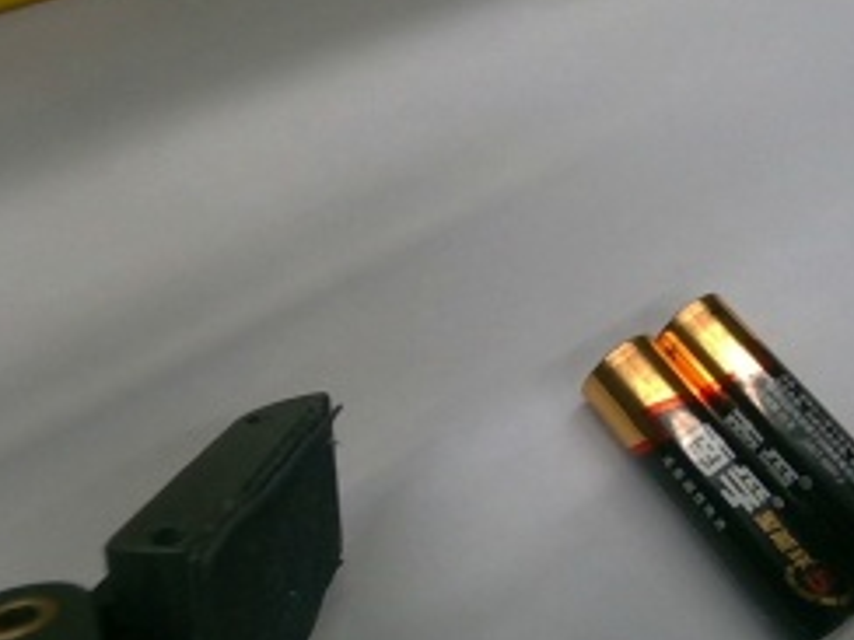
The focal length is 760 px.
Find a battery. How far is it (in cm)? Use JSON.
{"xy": [649, 403], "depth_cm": 11.5}
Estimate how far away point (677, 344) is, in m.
0.121
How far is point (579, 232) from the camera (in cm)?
14.2
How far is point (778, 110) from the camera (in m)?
0.162
